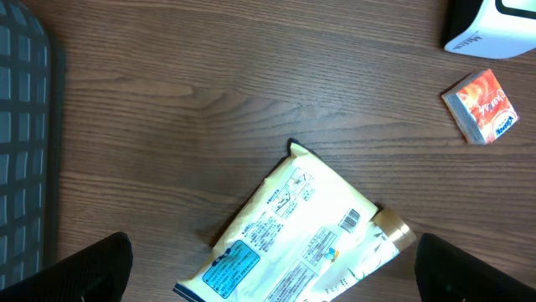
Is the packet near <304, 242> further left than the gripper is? no
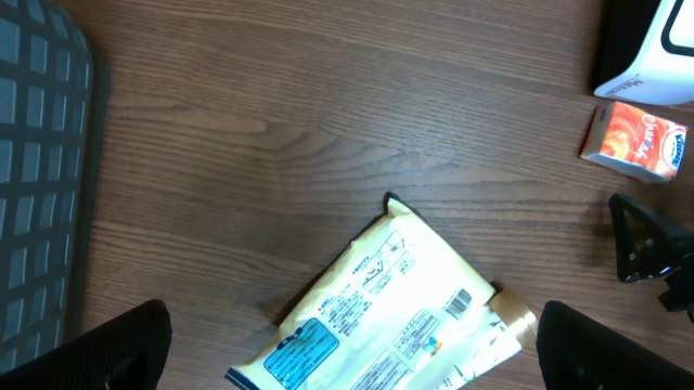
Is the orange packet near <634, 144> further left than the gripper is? no
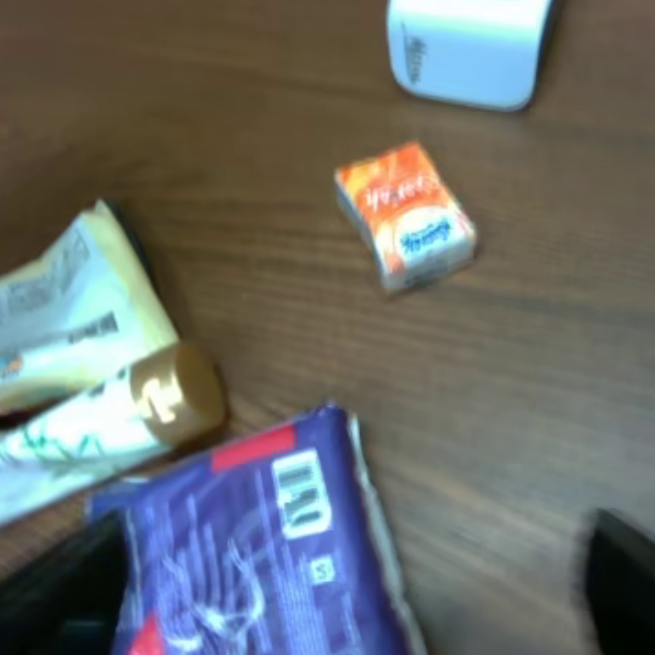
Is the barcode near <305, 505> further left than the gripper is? yes
